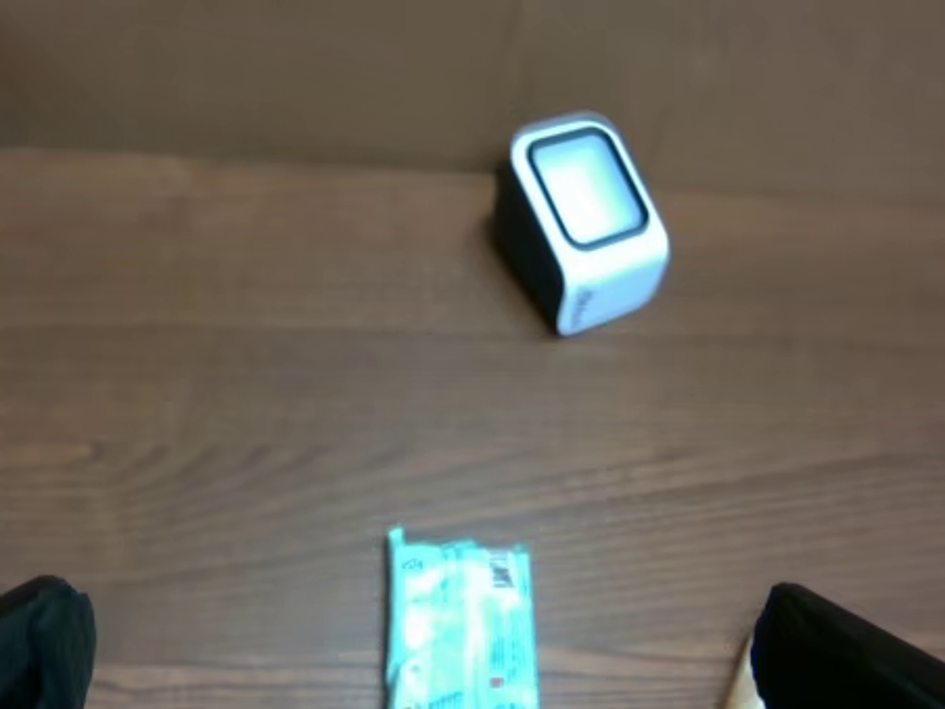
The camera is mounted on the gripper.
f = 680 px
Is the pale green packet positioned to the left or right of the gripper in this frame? right
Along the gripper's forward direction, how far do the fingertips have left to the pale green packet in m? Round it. 0.16m
